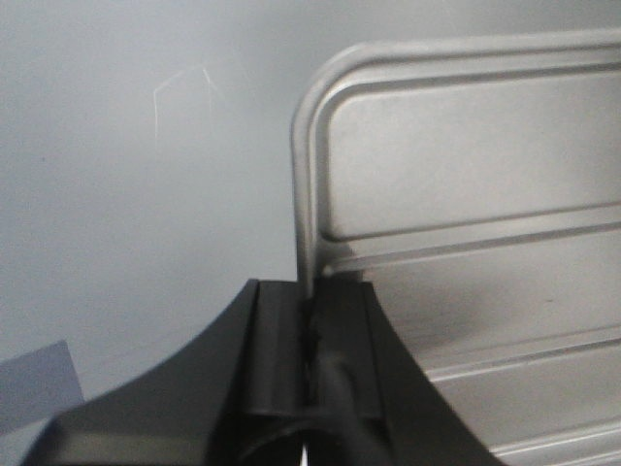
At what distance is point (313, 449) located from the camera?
82 millimetres

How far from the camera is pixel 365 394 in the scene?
2.91 inches

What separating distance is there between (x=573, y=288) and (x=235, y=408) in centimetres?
10.8

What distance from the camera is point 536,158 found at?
0.119 metres

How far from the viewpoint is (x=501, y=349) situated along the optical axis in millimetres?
142

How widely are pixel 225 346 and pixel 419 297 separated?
0.206ft

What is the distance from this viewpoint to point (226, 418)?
0.065 m

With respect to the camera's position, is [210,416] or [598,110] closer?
[210,416]

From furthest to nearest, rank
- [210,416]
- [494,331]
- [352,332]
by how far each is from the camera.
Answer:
[494,331] > [352,332] > [210,416]

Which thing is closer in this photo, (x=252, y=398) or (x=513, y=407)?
(x=252, y=398)

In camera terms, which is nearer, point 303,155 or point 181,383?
point 181,383

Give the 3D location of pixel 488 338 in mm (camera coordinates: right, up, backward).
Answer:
(55, -37, -140)

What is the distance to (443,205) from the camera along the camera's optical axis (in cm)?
12.1

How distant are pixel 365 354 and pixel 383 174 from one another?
0.046m

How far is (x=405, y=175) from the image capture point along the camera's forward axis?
115 mm

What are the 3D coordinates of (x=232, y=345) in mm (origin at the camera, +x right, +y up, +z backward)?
(-12, -24, -85)

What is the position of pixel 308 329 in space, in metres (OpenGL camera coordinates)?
(0.002, -0.024, -0.098)

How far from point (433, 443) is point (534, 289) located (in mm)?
87

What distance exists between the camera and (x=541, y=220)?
12.6cm

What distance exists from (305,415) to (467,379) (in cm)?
8.3

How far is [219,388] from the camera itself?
7.0cm

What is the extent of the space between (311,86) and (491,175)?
5.1cm

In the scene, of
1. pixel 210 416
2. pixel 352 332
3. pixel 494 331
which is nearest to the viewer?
pixel 210 416
